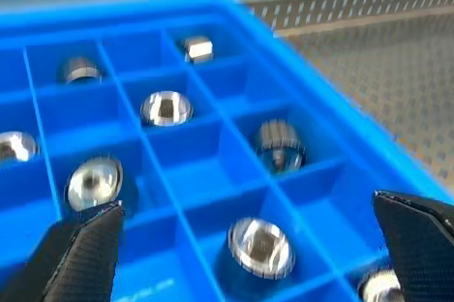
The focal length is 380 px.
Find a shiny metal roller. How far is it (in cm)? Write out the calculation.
Pixel: (165, 107)
Endpoints: (140, 108), (193, 108)
Apparent span = 193 - 140 = 53 px
Physical span: about 3.4 cm
Depth = focal length * physical span / apparent span = 380 * 3.4 / 53 = 24.4 cm
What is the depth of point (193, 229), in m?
0.200
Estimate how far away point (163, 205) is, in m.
0.202
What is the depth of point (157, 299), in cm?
18.3
